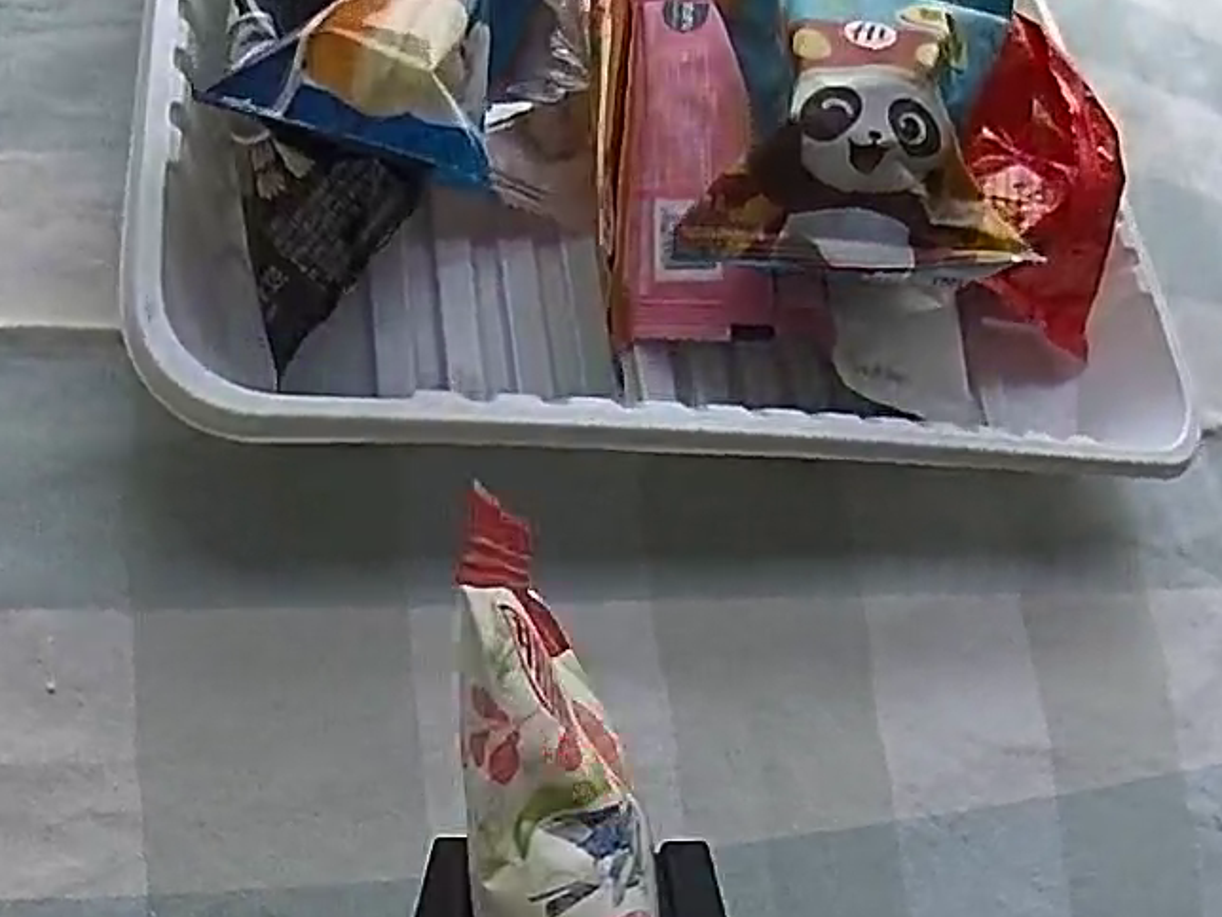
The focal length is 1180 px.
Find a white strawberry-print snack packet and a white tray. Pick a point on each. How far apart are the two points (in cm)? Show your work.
White strawberry-print snack packet: at (551, 828), depth ≈ 10.3 cm
White tray: at (661, 422), depth ≈ 23.0 cm
Difference across the image ≈ 5.8 cm
Depth difference = 23.0 - 10.3 = 12.7 cm
Distance = sqrt(difference across the image^2 + depth difference^2) = sqrt(5.8^2 + 12.7^2) = 14.0 cm
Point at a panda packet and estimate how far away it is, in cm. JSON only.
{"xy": [858, 124], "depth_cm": 22.9}
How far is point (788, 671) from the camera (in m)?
0.26
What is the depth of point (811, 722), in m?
0.26
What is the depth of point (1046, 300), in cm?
30.0
